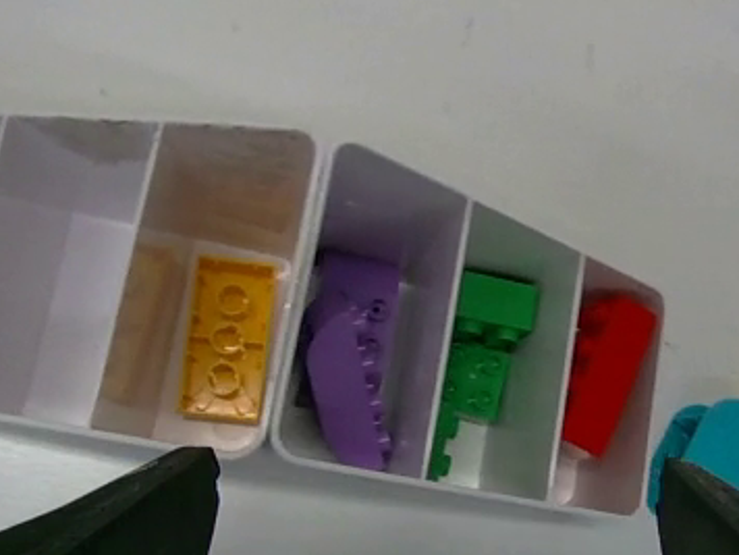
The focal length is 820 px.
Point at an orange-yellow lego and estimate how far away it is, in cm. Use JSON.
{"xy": [231, 337], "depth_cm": 32.5}
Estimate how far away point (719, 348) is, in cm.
41.2
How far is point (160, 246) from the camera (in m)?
0.263
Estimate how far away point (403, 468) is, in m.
0.273
